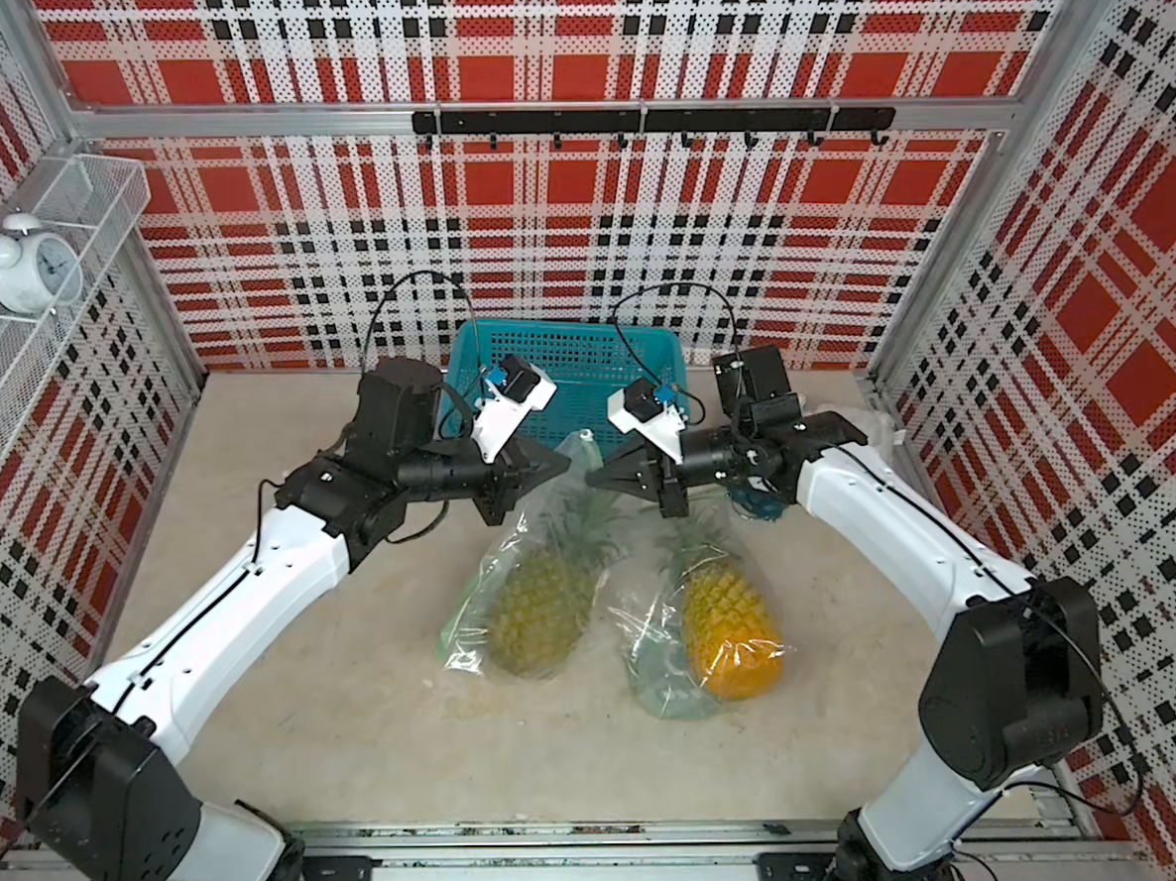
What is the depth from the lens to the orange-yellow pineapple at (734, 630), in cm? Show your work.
Edge pixels: (712, 563), (757, 698)
True span ≈ 16.2 cm
Span in pixels = √((757 − 712)² + (698 − 563)²) = 142 px
Focal length ≈ 730 px
Distance = focal length × true span ÷ span in pixels = 730 × 16.2 ÷ 142 = 83.3 cm
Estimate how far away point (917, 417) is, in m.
1.19
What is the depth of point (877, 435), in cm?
98.9
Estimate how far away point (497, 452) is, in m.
0.65
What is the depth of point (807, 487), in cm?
61.3
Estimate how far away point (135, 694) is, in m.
0.43
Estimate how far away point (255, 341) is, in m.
1.23
